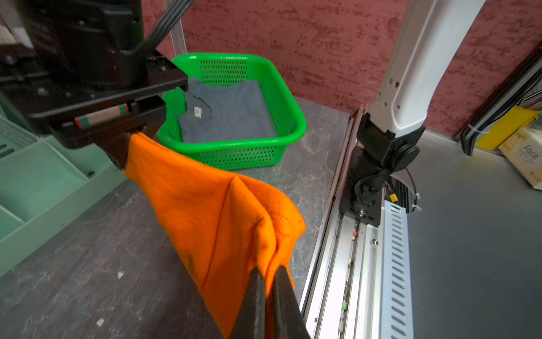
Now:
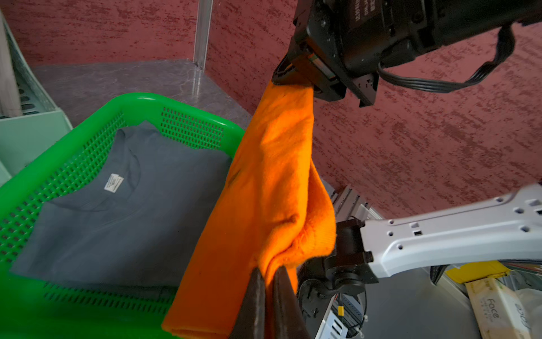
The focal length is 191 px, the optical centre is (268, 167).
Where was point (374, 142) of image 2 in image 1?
[373, 51]
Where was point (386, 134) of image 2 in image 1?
[382, 36]
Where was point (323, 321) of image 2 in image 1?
[382, 208]
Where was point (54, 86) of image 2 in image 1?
hidden
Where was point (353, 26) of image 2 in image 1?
moved
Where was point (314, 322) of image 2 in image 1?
[374, 210]
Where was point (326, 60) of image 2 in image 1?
moved
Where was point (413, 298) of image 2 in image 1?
[453, 171]
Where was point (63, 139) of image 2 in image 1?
hidden
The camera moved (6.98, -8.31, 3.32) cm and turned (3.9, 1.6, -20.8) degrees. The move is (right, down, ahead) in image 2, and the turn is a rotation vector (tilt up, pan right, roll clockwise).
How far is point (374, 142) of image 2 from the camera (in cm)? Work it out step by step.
In image 1: (373, 51)
Lens distortion: small, but non-square pixels can throw off triangulation
Depth: about 51.7 cm
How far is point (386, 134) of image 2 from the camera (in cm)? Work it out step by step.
In image 1: (382, 36)
Lens distortion: small, but non-square pixels can throw off triangulation
Depth: about 49.2 cm
